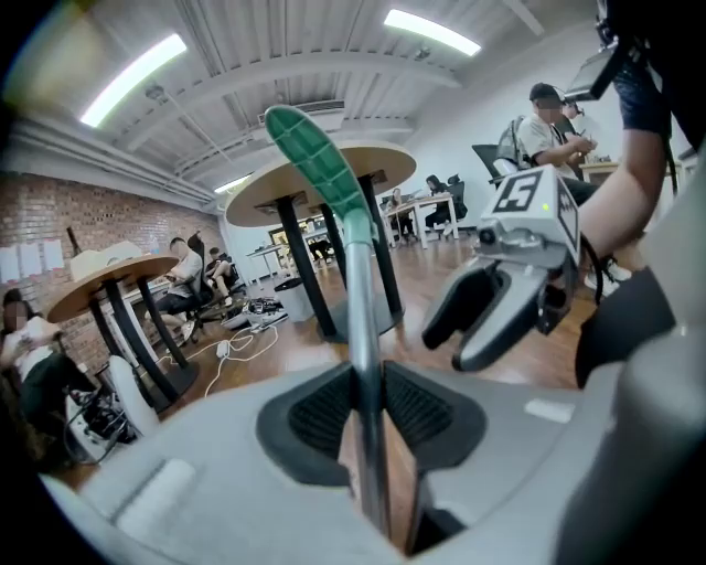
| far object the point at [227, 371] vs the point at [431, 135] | the point at [431, 135] |
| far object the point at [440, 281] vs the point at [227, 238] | the point at [227, 238] |
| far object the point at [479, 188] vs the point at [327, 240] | the point at [327, 240] |
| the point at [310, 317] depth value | 3.8 feet |
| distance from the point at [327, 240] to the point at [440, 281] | 11.8 feet |
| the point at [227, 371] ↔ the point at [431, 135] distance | 15.9 feet |
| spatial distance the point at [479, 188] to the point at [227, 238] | 20.5 feet |
